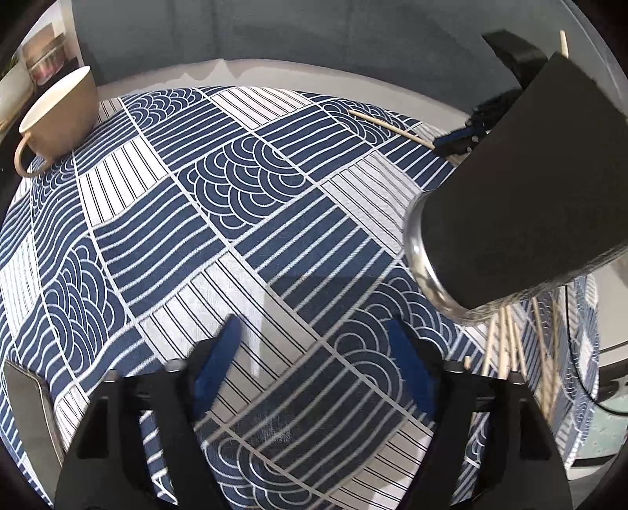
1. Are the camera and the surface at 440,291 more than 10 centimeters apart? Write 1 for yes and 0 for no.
1
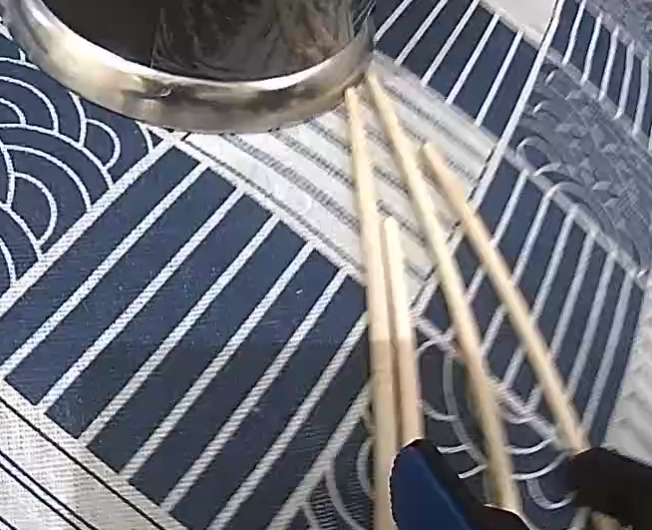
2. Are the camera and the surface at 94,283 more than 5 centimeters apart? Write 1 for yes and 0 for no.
1
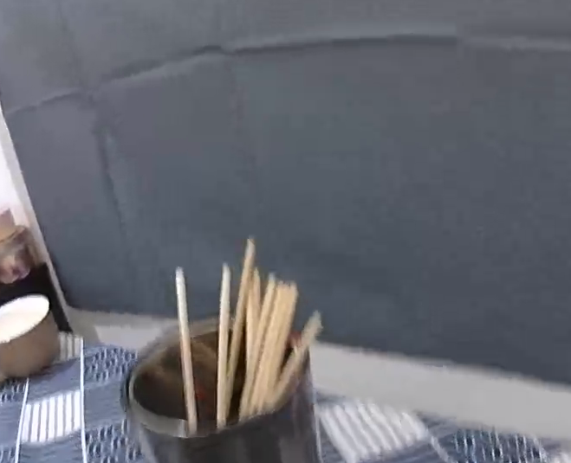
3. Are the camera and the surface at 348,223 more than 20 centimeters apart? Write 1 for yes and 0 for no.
1
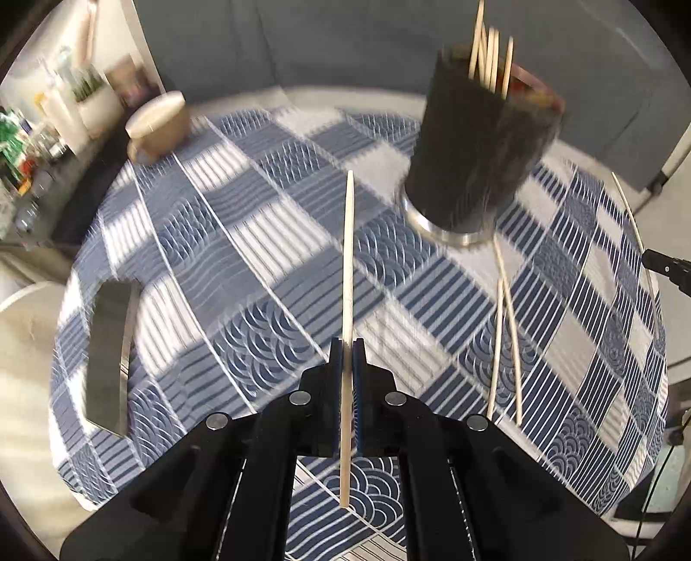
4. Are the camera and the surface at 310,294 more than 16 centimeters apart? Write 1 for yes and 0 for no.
1
